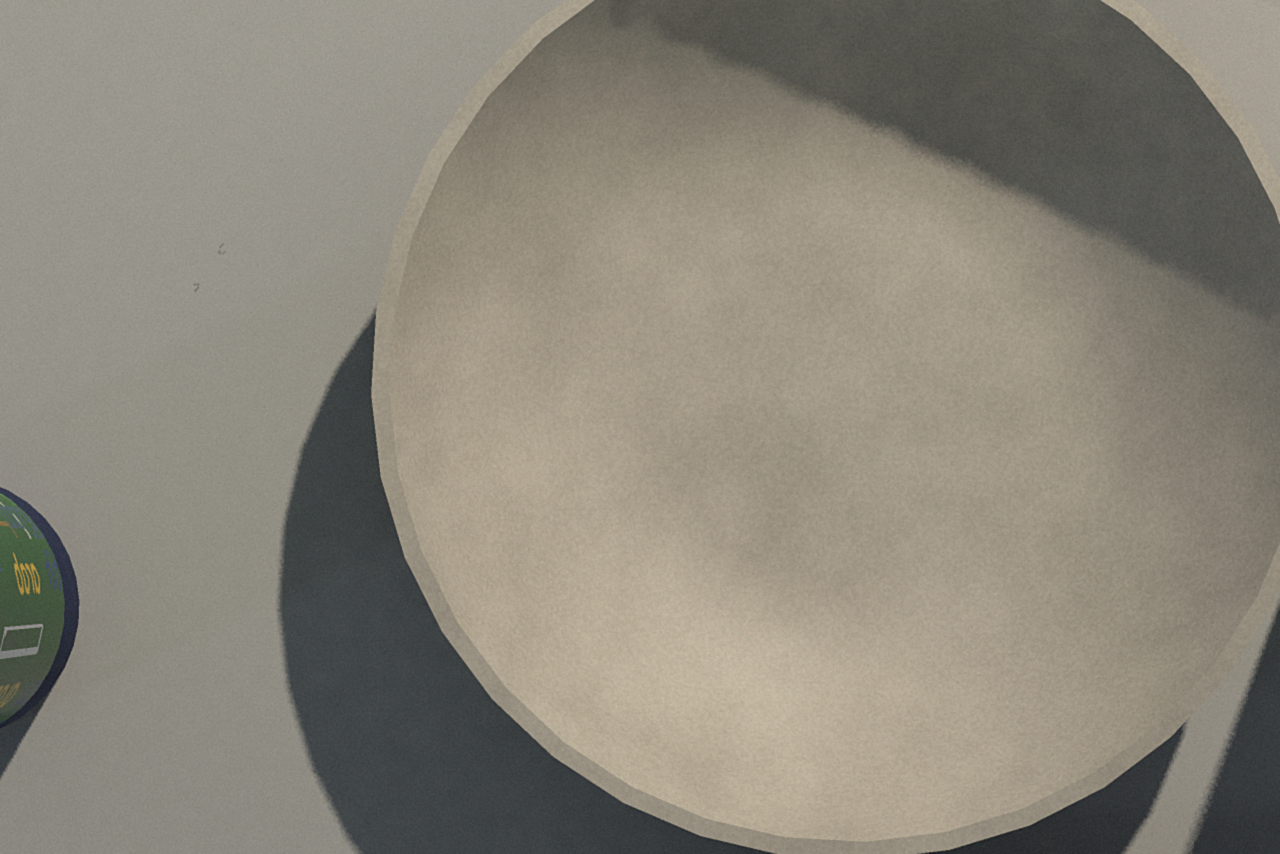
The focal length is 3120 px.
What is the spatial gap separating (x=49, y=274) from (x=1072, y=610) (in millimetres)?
192

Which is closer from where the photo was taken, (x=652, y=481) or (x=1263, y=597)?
(x=1263, y=597)

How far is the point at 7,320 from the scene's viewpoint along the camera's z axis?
22.09 inches

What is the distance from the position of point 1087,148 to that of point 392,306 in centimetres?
12.6

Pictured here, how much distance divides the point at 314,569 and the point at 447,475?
0.039 metres

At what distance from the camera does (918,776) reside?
534 millimetres

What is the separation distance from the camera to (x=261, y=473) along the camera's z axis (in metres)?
0.560

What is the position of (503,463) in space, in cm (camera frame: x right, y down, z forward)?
(-2.4, 0.6, 54.5)

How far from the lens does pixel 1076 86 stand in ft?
1.779

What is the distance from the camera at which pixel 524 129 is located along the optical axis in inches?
21.14

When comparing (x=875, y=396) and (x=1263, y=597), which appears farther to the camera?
(x=875, y=396)

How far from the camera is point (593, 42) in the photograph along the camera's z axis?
1.753 ft

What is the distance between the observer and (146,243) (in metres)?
0.562

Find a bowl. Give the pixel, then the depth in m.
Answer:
(840, 405), 0.557 m

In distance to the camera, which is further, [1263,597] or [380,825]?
[380,825]

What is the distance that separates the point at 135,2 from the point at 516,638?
137 mm

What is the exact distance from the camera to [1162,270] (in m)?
0.547

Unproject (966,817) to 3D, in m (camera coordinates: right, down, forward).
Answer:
(0.055, 0.065, 0.522)
